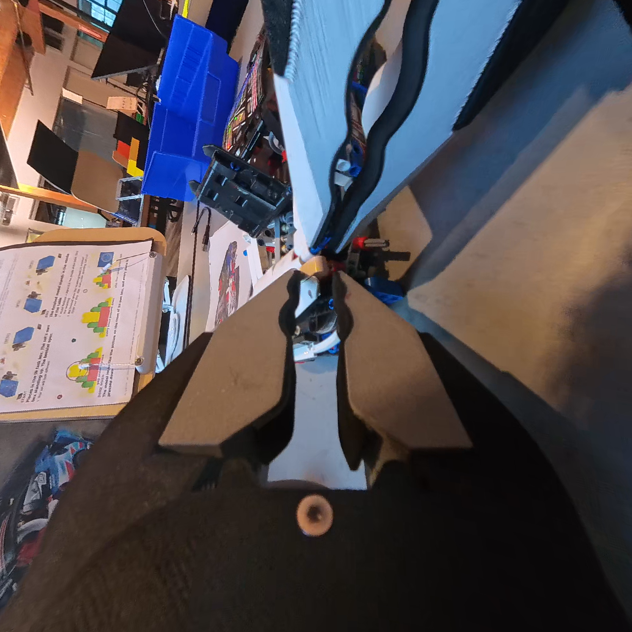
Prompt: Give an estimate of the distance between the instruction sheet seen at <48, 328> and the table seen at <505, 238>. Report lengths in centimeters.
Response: 63.0 centimetres

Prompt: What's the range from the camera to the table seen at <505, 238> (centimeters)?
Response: 11.9 centimetres

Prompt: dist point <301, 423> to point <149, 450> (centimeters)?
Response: 16.8 centimetres

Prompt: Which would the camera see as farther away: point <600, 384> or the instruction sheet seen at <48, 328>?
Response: The instruction sheet seen at <48, 328>

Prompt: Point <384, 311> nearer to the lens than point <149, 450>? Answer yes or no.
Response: No

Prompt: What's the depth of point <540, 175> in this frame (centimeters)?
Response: 11.1 centimetres

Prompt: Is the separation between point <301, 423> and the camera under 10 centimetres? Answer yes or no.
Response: No

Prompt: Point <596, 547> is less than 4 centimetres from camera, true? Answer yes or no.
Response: No

